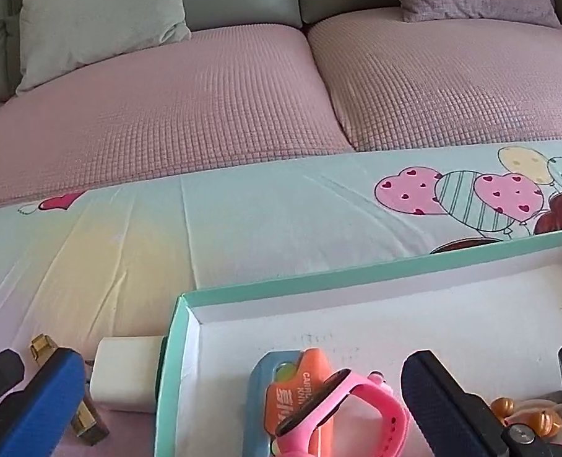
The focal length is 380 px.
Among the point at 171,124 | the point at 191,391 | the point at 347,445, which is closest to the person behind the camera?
the point at 347,445

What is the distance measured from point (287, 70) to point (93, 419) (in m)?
0.494

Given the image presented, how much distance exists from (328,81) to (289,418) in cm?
50.6

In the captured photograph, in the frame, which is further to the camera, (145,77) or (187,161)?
(145,77)

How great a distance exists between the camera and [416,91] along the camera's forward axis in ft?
1.357

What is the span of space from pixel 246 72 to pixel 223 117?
13.4 cm

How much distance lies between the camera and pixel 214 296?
206 mm

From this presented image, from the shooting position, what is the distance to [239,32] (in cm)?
69.4

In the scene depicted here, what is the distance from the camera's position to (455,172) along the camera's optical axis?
11.53 inches

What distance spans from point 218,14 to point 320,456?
0.827m

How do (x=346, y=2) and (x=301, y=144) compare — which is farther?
(x=346, y=2)

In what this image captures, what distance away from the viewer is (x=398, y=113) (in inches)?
15.85

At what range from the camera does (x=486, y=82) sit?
15.98 inches

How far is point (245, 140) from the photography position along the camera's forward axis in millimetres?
394

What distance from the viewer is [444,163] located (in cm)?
30.5

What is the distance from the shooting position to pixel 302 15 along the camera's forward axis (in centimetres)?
78.3

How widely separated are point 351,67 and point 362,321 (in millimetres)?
427

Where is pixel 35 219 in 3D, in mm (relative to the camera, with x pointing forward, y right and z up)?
(323, -243, 11)

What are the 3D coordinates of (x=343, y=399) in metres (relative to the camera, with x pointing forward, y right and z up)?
(0.146, 0.027, -0.070)

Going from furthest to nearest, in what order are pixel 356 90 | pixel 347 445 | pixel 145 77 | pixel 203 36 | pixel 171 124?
pixel 203 36 > pixel 145 77 > pixel 356 90 > pixel 171 124 > pixel 347 445

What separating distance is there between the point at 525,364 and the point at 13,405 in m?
0.230

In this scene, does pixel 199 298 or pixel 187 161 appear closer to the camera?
pixel 199 298

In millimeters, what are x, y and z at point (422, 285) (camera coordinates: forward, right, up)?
(212, 84, -32)
